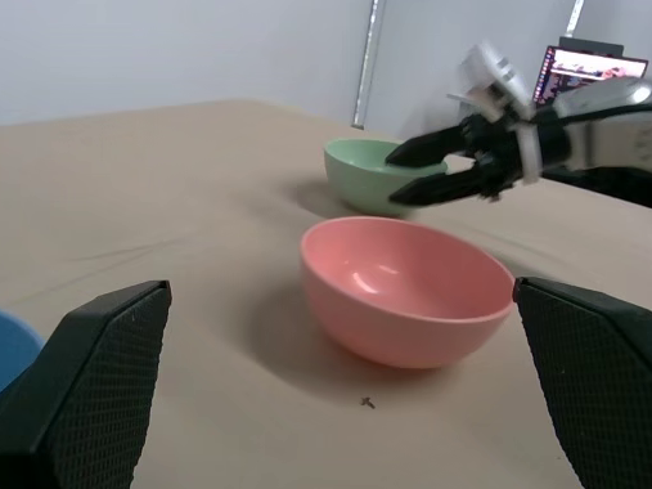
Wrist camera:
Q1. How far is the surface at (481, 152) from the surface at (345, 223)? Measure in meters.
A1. 0.134 meters.

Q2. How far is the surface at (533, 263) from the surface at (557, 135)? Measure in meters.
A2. 0.125 meters.

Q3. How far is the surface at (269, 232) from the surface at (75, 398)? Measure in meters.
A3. 0.388 meters.

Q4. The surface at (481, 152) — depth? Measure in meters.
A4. 0.409 meters.

